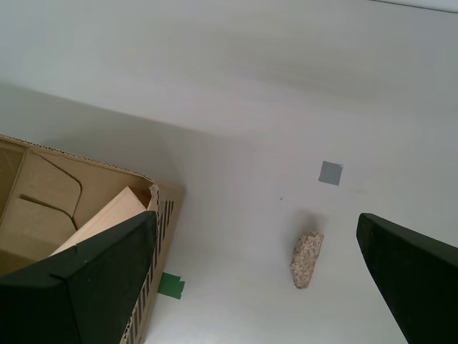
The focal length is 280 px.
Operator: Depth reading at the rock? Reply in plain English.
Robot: The distance between the lens and the rock is 30.1 centimetres.
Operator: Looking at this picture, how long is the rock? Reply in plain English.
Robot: The longest side of the rock is approximately 6.5 centimetres.
